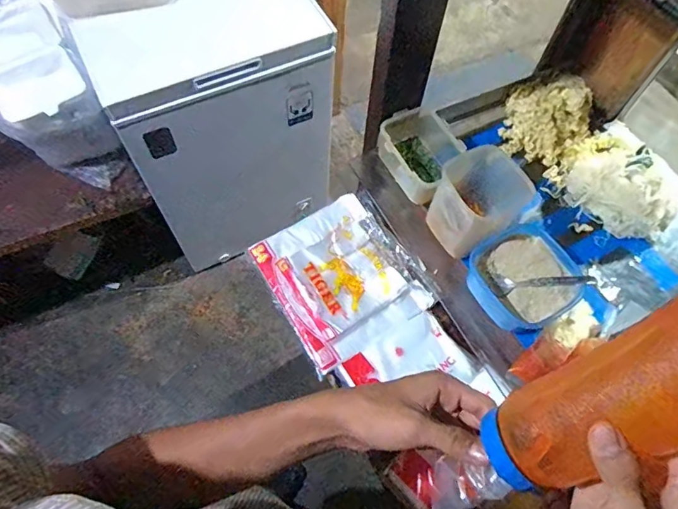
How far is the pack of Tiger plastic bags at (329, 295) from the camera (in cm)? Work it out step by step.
Edges: (289, 226), (361, 351)
Physical size across the line of sight ≈ 23.4 cm
Apparent size = √((361 − 289)² + (351 − 226)²) = 144 px
Focal length ≈ 460 px
Depth = focal length × physical size / apparent size = 460 × 23.4 / 144 = 74.8 cm
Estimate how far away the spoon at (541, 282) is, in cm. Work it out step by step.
Edges: (488, 281), (595, 283)
Physical size across the line of sight ≈ 13.2 cm
Apparent size = √((595 − 488)² + (283 − 281)²) = 107 px
Depth = focal length × physical size / apparent size = 460 × 13.2 / 107 = 56.7 cm
